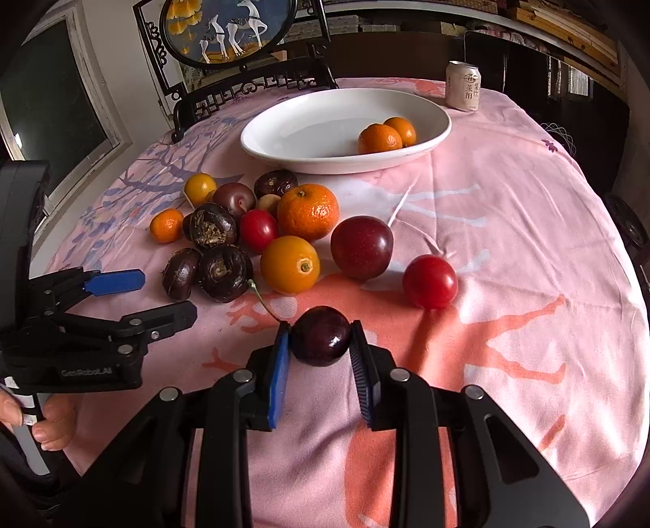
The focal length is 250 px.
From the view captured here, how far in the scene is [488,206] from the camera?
177 mm

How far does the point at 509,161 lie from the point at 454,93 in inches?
7.89

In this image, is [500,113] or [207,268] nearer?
[207,268]

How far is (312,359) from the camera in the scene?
0.350ft

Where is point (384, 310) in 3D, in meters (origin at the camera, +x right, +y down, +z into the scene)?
(0.037, 0.027, 0.143)

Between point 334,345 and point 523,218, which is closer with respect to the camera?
point 334,345

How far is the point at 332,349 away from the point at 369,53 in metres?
1.246

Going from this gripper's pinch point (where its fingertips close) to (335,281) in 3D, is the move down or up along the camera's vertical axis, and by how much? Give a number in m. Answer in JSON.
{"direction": "up", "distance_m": 0.026}

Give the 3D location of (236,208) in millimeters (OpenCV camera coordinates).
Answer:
(-70, -47, 194)

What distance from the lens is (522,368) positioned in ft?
0.324

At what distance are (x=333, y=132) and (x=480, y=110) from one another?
0.973ft

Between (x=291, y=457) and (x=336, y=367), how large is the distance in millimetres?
56

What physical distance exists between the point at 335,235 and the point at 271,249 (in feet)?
0.129

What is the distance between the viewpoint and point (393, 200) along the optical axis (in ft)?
0.657

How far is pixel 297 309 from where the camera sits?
6.03 inches

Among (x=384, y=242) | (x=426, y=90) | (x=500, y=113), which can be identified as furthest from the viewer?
(x=426, y=90)

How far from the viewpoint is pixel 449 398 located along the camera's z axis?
67mm

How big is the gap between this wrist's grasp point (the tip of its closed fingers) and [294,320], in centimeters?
2.6

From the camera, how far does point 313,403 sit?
0.381ft

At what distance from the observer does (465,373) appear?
4.25 inches

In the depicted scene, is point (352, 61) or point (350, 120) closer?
point (350, 120)

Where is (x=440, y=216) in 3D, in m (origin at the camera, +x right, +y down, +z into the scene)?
(0.093, -0.039, 0.179)

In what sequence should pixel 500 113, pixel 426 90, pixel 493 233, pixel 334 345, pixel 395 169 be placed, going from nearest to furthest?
1. pixel 334 345
2. pixel 493 233
3. pixel 395 169
4. pixel 500 113
5. pixel 426 90

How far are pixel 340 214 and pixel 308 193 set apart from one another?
0.128ft

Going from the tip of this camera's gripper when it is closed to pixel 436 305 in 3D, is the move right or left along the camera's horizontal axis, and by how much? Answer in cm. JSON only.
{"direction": "right", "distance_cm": 6.2}

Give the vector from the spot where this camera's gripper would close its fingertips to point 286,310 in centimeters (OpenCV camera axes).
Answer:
(-2.3, -0.8, 2.4)

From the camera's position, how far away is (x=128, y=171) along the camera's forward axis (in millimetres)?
411
